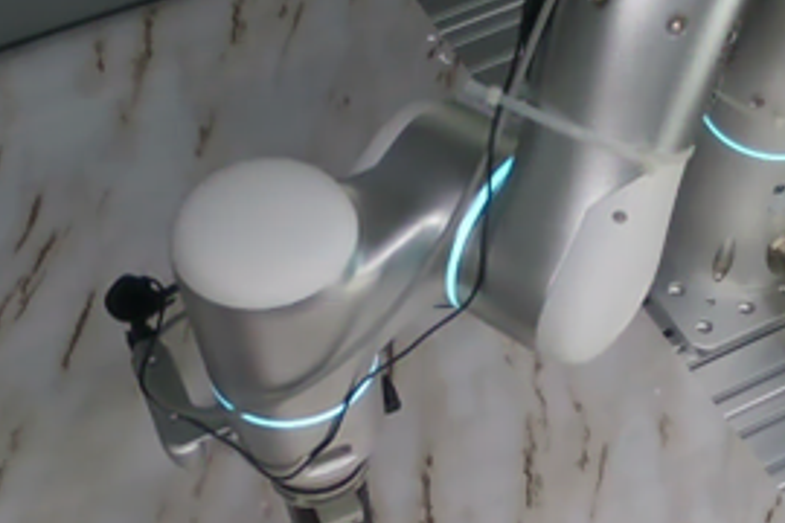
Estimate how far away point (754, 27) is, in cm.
100.6
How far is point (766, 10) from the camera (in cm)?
99.0
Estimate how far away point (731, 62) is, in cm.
104.2
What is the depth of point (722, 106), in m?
1.077
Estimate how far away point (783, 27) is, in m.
0.987
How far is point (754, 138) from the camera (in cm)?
107.9
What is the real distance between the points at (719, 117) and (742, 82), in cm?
4.9
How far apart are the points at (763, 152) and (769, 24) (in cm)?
12.1
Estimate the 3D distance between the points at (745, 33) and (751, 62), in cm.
2.2
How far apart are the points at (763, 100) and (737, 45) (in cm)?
4.8
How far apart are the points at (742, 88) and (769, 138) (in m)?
0.050
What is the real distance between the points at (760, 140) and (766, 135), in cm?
0.8
